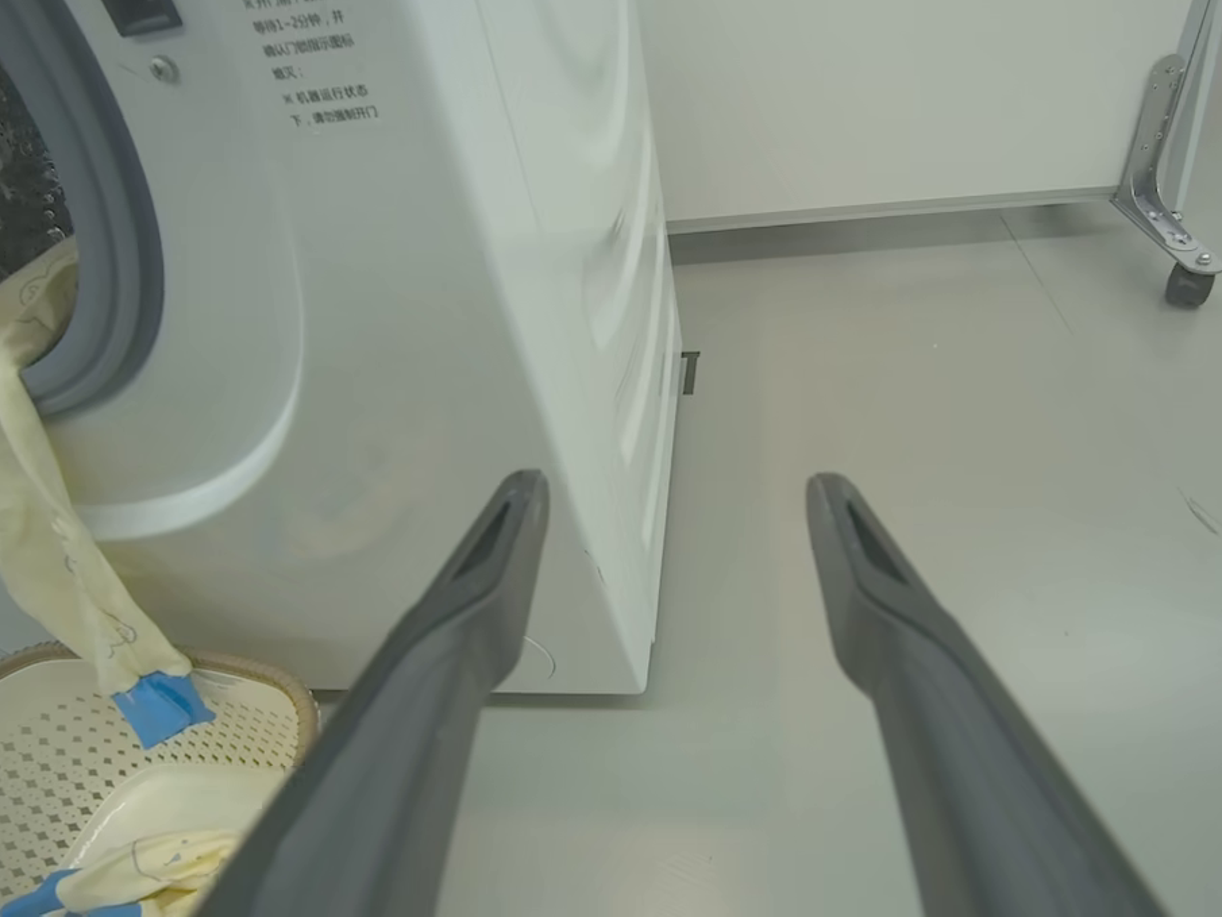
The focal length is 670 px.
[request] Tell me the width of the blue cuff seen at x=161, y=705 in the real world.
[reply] 39 mm
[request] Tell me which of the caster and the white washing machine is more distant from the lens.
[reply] the caster
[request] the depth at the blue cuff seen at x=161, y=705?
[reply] 345 mm
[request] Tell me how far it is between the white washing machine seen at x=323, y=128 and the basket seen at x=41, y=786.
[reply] 468 mm
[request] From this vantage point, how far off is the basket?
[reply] 394 mm
